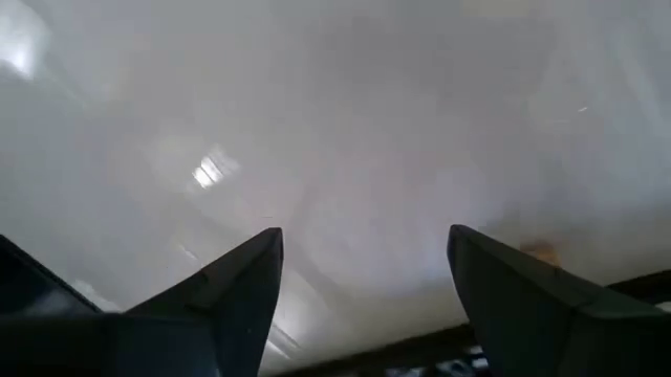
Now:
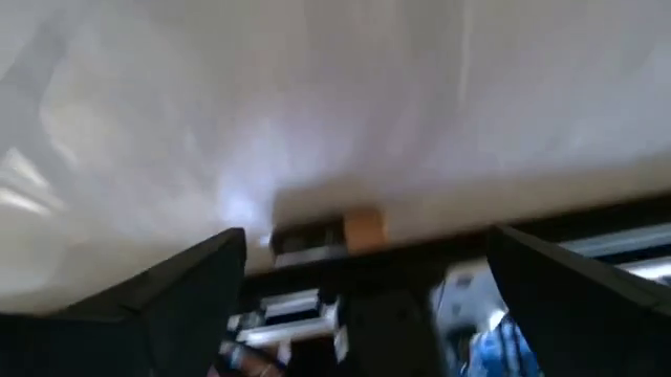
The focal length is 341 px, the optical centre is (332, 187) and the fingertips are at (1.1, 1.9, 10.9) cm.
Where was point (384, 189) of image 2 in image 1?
[545, 227]
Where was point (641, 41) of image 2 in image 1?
out of view
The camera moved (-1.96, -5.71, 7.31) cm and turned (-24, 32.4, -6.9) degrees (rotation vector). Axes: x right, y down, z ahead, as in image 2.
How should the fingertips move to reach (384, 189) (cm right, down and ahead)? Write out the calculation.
In image 1: (545, 227)
Lens distortion: small
Without the rotation = (545, 227) rotated by (24, -32.4, 6.9) degrees = (333, 94)
Shift in y = 94 − 189 = -95 px
Pixels from centre = 94 − 187 = -93 px
Depth = (focal length × move down − pixels from centre × move ahead) ÷ shift = (341 × (-5.71) − (-93) × 7.31) ÷ (-95) = (-1947.11 − (-679.83)) ÷ (-95) = -1267.28 ÷ (-95) = 13.3 cm
Right of the camera = (x − centre x) × depth ÷ focal length = (384 − 332) × 13.3 ÷ 341 = 2.0 cm
Down from the camera = (y − centre y) × depth ÷ focal length = (189 − 187) × 13.3 ÷ 341 = 0.1 cm
Offset = (right, down, depth) − fingertips = (2.0, 0.1, 13.3) − (1.1, 1.9, 10.9) = (0.9, -1.8, 2.4) cm
Between the fingers? no
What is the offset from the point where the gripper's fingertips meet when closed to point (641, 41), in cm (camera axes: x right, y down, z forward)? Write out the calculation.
In image 1: out of view, so can't triangulate
Estimated depth ≈ 9.6 cm
Right of the camera = (x − centre x) × depth ÷ focal length = (641 − 332) × 9.6 ÷ 341 = 8.7 cm
Down from the camera = (y − centre y) × depth ÷ focal length = (41 − 187) × 9.6 ÷ 341 = -4.1 cm
Offset = (right, down, depth) − fingertips = (8.7, -4.1, 9.6) − (1.1, 1.9, 10.9) = (7.6, -6.0, -1.3) cm
Between the fingers? no
